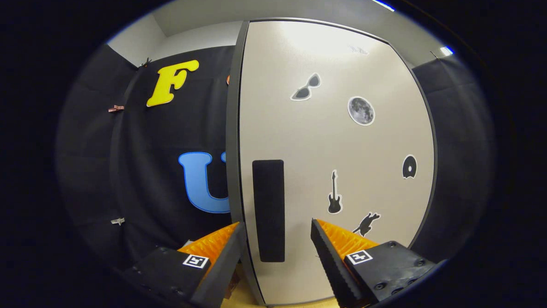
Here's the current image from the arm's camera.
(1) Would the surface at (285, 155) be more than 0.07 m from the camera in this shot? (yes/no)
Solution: yes
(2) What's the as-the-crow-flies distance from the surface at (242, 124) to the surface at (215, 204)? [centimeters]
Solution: Roughly 57.0 cm.
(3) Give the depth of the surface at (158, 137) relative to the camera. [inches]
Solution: It's about 23.3 in away.
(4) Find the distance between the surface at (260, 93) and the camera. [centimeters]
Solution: That's 18.2 cm.
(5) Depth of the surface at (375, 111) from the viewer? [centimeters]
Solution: It's about 18.1 cm away.
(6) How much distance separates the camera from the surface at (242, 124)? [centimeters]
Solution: Roughly 17.9 cm.
